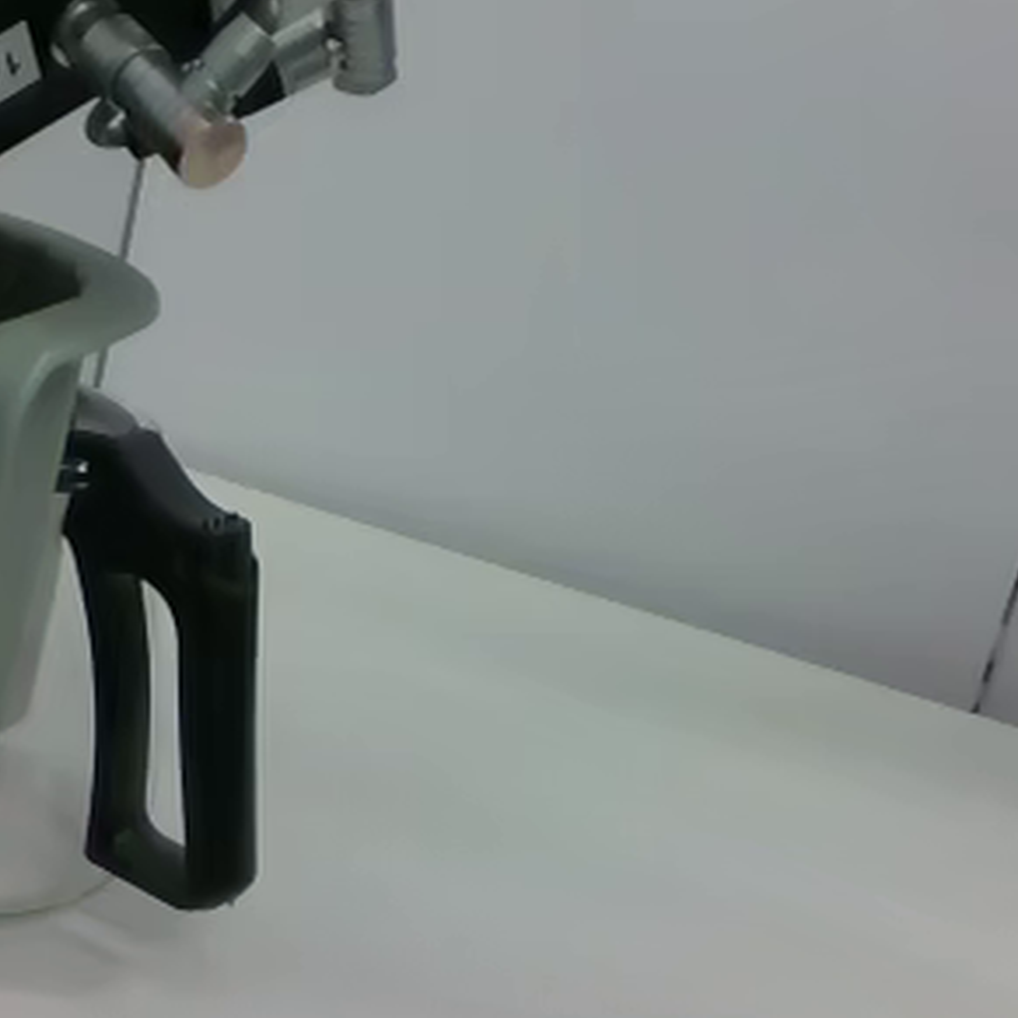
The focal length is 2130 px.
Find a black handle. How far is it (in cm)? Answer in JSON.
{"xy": [141, 522], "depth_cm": 46.6}
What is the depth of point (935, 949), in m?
0.604
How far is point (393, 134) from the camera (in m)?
0.857
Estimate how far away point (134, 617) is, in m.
0.484
